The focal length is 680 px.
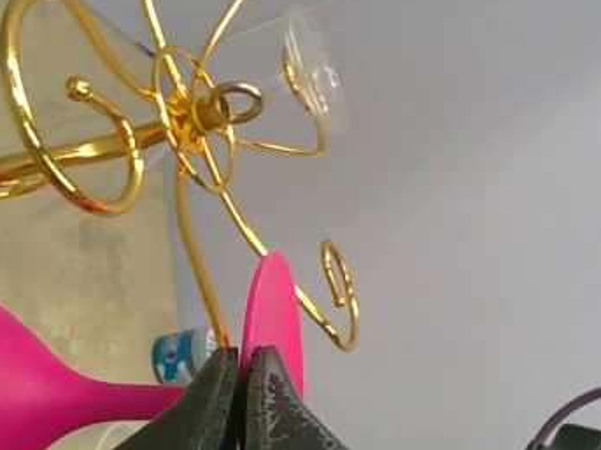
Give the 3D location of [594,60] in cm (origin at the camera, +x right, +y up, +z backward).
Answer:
(33.7, 18.8, -79.1)

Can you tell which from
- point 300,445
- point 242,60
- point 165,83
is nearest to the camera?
point 300,445

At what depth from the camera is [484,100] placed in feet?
2.708

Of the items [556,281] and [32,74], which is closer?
[32,74]

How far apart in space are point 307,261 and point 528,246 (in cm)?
26.0

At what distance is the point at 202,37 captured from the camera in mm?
972

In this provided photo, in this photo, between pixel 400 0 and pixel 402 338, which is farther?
pixel 400 0

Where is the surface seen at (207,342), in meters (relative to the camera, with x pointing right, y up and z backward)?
(-0.103, -0.130, -0.748)

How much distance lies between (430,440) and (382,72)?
45.4cm

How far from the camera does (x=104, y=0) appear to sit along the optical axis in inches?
33.95

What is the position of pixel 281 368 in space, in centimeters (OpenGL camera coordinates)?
(-0.4, -2.7, -12.7)

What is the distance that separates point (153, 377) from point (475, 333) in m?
0.364

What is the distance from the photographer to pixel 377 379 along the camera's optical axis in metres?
0.784

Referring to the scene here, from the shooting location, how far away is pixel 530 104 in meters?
0.805

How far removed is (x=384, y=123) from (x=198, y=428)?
79.2 cm

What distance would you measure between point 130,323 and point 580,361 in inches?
19.08

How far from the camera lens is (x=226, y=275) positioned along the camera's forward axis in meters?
0.874

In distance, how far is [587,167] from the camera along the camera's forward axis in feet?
2.515

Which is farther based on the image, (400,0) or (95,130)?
(400,0)

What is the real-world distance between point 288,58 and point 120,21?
645 mm

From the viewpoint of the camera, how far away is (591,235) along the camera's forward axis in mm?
747

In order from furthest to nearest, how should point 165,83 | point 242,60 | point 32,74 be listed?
point 242,60
point 32,74
point 165,83

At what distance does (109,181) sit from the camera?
2.544 ft
